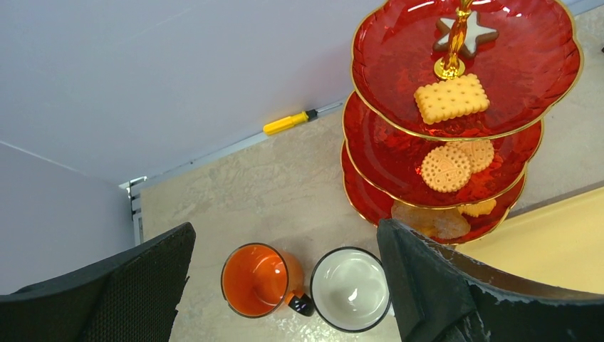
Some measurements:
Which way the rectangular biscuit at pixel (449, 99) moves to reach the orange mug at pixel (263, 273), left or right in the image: left.
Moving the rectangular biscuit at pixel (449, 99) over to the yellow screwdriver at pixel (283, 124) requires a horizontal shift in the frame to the left.
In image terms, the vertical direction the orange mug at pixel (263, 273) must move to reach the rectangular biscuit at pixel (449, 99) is up.
